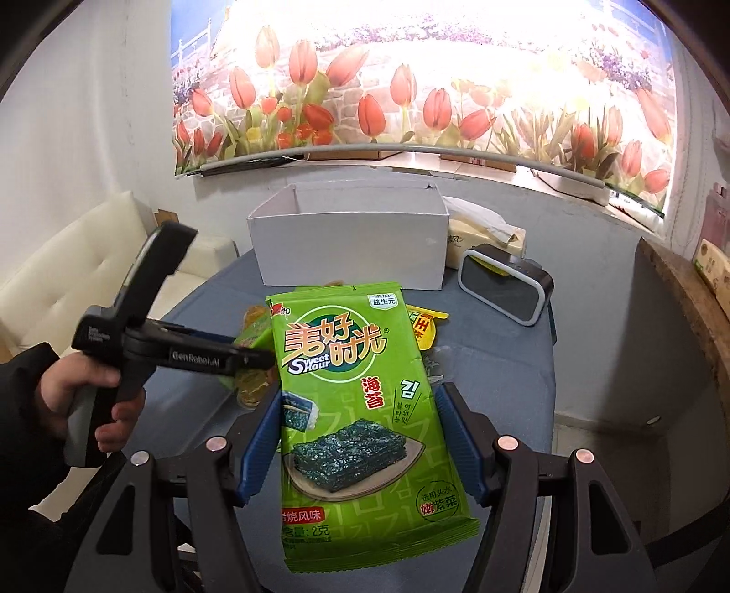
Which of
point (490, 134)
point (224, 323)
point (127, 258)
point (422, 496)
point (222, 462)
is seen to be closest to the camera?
point (222, 462)

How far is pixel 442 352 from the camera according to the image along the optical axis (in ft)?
1.029

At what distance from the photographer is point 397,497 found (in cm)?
8.7

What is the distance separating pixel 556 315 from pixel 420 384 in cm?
66.3

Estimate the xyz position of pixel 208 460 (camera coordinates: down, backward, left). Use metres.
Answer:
(0.042, -0.064, 0.043)

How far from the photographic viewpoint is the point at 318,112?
523 mm

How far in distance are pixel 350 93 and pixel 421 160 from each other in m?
0.252

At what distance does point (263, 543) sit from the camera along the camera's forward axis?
6.29 inches

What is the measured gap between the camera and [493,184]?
1.622 ft

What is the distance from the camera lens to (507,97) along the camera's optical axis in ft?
1.209

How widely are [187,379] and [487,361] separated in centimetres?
36.1

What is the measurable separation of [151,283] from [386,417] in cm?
16.8

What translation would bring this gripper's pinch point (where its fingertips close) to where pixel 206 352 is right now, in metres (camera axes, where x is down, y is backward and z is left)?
(-0.011, -0.042, 0.106)

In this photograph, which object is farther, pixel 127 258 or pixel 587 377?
pixel 127 258

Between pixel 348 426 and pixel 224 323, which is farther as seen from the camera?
pixel 224 323

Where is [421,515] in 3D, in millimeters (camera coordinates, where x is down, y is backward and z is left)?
(74, -83, -23)

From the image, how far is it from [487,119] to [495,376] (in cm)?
49.2

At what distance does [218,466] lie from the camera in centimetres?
6.4

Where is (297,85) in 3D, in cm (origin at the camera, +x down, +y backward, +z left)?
(-54.1, -48.6, 14.7)

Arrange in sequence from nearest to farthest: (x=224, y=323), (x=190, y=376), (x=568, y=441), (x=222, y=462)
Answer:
(x=222, y=462)
(x=190, y=376)
(x=224, y=323)
(x=568, y=441)

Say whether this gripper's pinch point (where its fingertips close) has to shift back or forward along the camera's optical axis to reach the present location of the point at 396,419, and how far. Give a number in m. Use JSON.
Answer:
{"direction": "back", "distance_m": 0.021}

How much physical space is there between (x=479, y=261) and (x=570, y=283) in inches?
14.45

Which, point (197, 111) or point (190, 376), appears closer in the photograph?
point (190, 376)

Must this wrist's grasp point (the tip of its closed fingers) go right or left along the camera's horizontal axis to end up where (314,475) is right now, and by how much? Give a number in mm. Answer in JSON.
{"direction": "left", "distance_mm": 18}

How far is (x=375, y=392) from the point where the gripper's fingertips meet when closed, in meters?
0.015

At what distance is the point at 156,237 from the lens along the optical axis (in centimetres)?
14.7

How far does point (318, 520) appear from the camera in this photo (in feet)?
0.263
